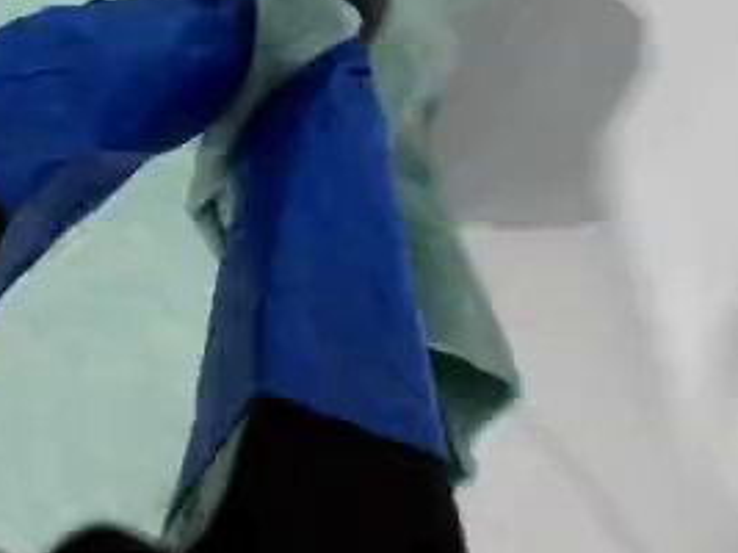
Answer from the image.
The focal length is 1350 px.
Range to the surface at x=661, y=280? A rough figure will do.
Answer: 0.23 m
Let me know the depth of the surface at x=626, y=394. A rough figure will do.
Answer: 0.24 m
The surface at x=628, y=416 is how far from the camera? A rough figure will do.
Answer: 0.24 m
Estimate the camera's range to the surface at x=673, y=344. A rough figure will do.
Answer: 0.23 m
